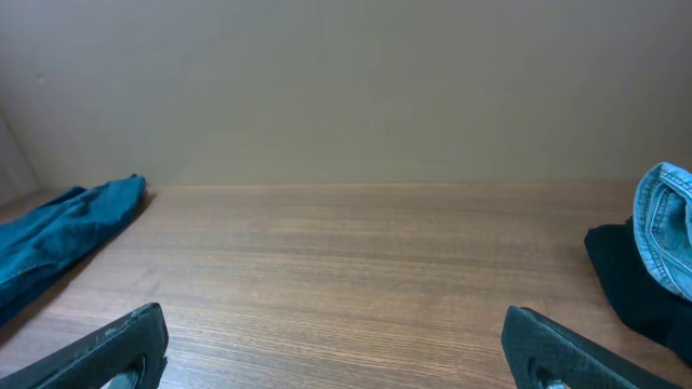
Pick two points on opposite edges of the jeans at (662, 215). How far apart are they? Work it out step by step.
Actual size ≈ 9.8 cm
Edge pixels: (662, 163), (662, 285)
Size in pixels = 285 - 163 = 122 px
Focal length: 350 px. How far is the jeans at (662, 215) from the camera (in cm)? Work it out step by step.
Depth = focal length · actual size / size in pixels = 350 · 9.8 / 122 = 28.1 cm
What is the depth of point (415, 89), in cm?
54.9
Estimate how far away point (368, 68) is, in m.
0.553
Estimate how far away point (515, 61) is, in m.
0.494
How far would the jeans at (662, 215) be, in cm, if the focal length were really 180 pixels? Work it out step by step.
Depth = focal length · actual size / size in pixels = 180 · 9.8 / 122 = 14.5 cm
